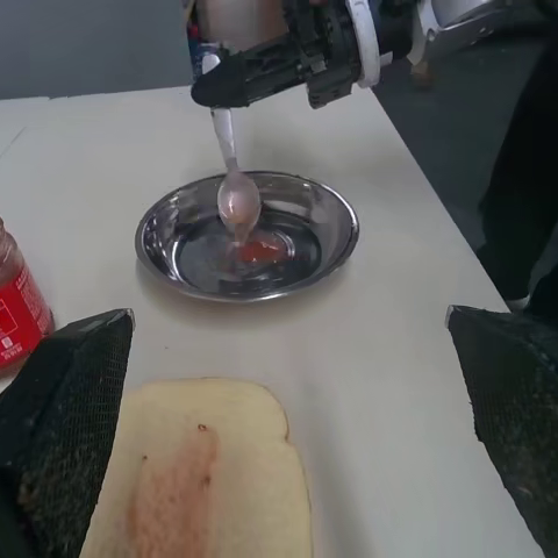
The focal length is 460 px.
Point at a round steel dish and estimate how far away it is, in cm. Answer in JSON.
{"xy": [181, 241], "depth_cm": 30.6}
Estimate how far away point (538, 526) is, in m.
0.07
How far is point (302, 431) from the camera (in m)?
0.20
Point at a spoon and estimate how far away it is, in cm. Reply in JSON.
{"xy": [238, 200], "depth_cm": 29.1}
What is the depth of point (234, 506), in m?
0.17
